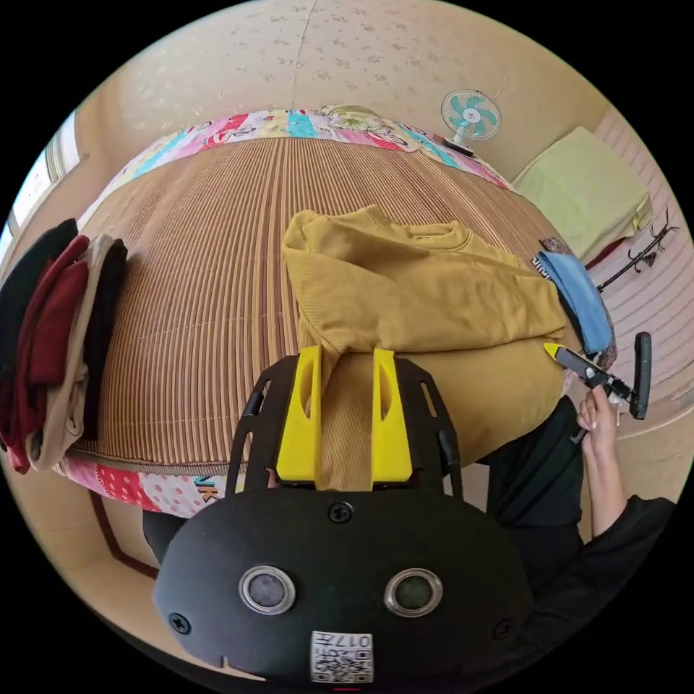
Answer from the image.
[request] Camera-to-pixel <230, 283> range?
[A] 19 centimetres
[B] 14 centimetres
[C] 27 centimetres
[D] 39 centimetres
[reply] [A]
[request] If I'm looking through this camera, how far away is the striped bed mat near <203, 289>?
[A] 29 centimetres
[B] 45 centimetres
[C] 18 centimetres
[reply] [C]
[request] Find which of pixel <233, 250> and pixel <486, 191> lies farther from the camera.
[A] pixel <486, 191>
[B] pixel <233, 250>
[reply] [A]
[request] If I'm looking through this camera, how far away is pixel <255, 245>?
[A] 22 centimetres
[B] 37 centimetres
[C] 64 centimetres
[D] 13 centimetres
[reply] [A]
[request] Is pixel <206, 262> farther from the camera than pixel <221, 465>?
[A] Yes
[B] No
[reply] [A]
